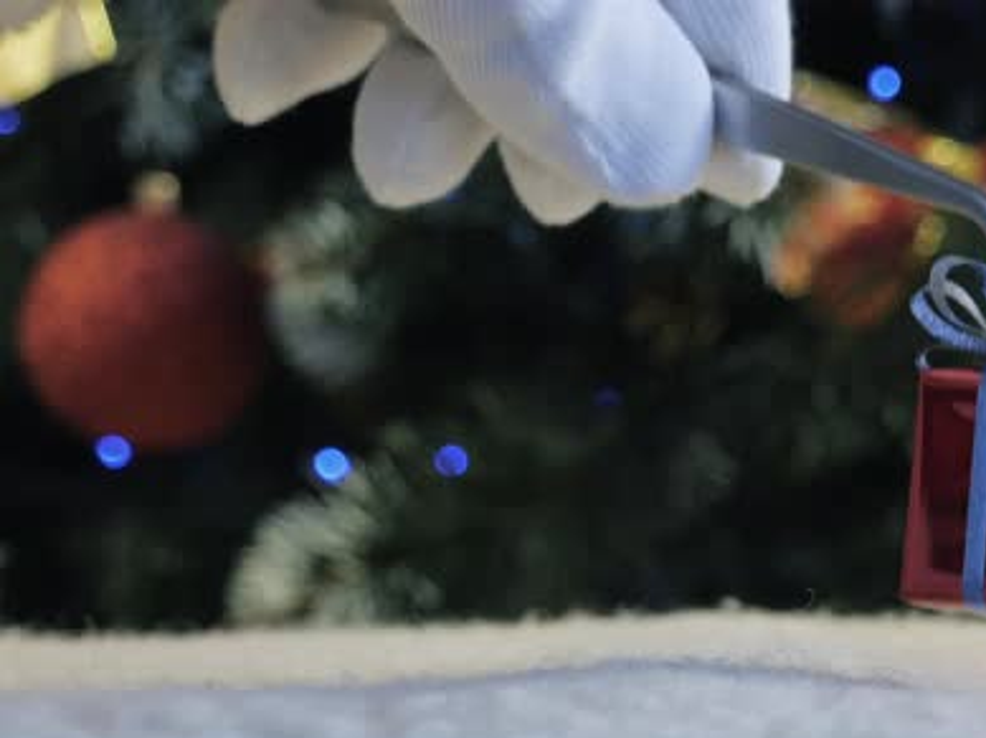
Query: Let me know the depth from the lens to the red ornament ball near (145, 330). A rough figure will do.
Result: 84 cm
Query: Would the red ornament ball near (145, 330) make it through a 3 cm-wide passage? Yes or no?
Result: no
